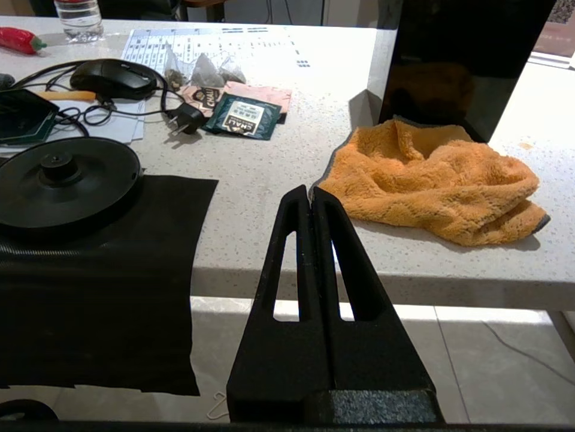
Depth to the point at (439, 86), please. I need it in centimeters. Roughly 41.8 centimeters
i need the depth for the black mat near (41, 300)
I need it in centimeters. Roughly 31.1 centimeters
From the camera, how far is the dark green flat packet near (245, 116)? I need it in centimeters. Roughly 46.9 centimeters
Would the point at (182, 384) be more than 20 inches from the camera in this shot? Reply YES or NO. NO
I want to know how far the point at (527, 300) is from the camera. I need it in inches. Roughly 12.8 inches
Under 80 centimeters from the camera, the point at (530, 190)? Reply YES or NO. YES
